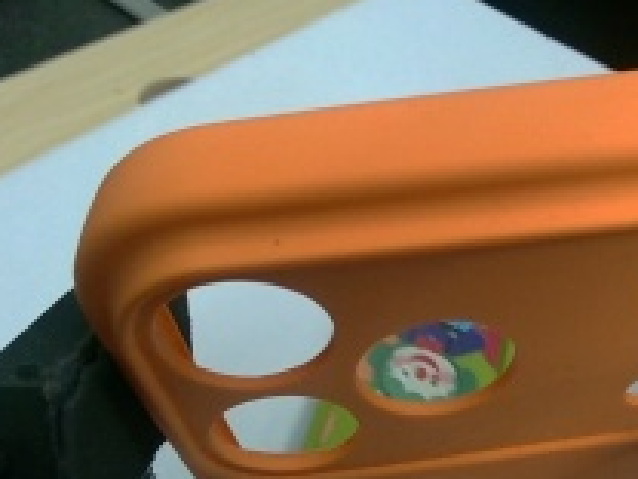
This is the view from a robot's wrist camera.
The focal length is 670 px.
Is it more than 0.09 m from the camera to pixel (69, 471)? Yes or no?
No.

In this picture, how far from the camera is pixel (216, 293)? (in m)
Approximately 0.314 m.

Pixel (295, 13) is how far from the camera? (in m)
Approximately 0.528 m.

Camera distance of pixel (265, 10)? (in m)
Approximately 0.528 m.

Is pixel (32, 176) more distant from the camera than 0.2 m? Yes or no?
Yes.

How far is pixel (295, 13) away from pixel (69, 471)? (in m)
Approximately 0.501 m.

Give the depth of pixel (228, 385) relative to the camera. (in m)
Approximately 0.075 m.

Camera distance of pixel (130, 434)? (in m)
Approximately 0.080 m.

